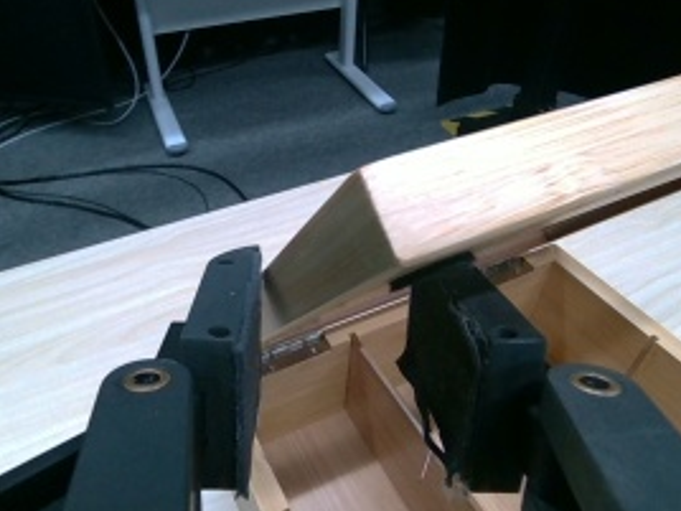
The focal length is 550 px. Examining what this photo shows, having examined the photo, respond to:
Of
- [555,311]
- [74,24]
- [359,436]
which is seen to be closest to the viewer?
[359,436]

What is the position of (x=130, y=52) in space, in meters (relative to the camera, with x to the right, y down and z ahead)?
(-0.800, -0.773, 2.042)

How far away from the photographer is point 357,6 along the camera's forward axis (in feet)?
6.773

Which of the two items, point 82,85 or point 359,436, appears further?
point 82,85

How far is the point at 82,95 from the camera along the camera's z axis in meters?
1.830

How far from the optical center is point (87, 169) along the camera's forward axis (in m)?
1.658

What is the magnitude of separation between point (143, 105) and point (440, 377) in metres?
2.118

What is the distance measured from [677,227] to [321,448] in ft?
1.205

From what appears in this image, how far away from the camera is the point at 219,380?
74 millimetres

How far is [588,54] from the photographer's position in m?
1.599

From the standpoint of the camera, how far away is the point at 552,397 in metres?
0.071

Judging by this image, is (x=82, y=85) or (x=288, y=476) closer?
(x=288, y=476)

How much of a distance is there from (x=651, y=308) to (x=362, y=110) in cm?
170.0

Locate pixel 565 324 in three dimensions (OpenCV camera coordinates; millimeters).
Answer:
(133, 41, 342)

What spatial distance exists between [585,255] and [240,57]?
2165 mm

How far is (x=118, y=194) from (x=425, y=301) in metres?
1.626

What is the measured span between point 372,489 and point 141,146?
1.692 metres

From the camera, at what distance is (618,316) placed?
0.307 metres

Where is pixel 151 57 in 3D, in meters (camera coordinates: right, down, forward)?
(-0.642, -0.669, 1.819)

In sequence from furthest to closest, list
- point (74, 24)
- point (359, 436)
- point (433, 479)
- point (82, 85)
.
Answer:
point (82, 85) > point (74, 24) > point (359, 436) > point (433, 479)

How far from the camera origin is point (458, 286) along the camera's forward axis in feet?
0.295

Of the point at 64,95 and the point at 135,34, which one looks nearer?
the point at 64,95

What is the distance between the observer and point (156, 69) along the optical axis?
72.68 inches
